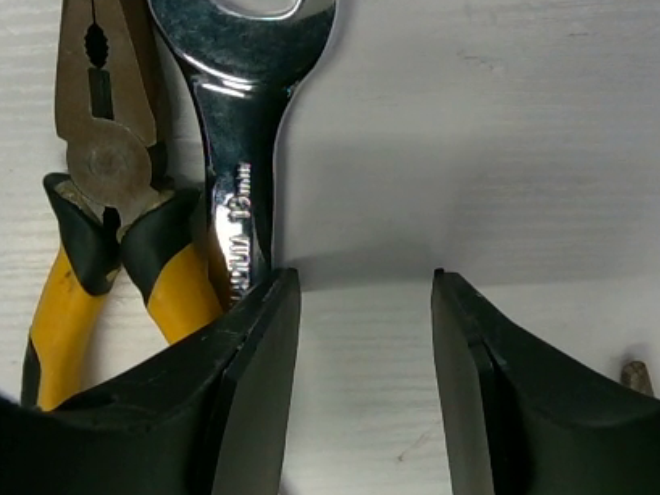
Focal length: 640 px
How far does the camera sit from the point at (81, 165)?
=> Close to 5 inches.
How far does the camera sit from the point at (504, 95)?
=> Close to 5 inches.
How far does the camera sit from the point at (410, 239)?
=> Close to 6 inches.
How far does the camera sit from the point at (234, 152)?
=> Close to 5 inches.
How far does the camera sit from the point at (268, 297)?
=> Close to 5 inches.
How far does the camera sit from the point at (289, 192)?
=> Close to 6 inches.
